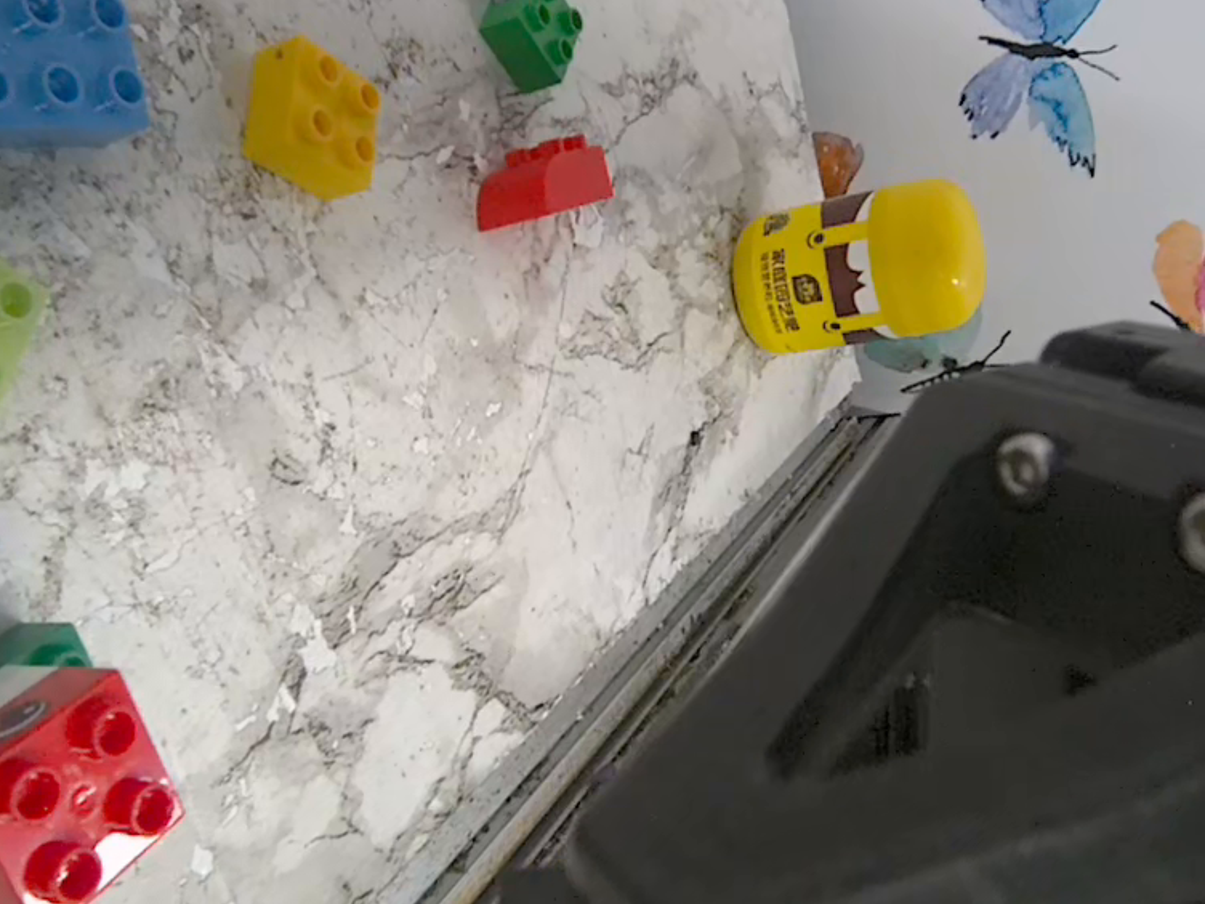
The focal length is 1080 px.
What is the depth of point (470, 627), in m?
0.38
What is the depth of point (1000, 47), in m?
0.70
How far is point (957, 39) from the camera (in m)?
0.71
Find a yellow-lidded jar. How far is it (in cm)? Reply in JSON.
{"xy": [861, 268], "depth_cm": 54.3}
